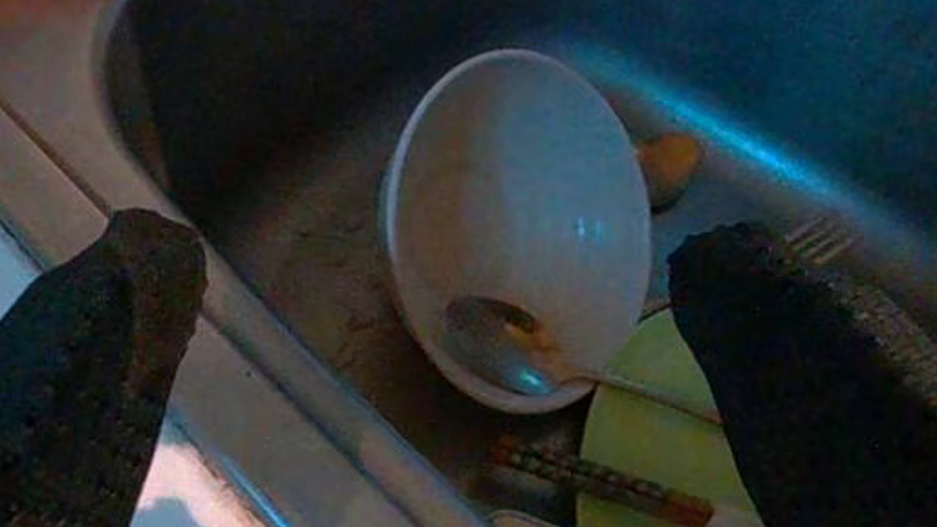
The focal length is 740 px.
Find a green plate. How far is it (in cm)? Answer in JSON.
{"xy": [670, 465], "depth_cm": 32.0}
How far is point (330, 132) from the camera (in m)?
0.407
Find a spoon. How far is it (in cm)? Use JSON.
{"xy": [498, 324], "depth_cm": 34.9}
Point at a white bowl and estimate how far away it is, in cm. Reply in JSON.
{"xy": [526, 207], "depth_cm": 36.1}
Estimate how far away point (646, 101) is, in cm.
46.1
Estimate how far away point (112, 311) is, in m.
0.077
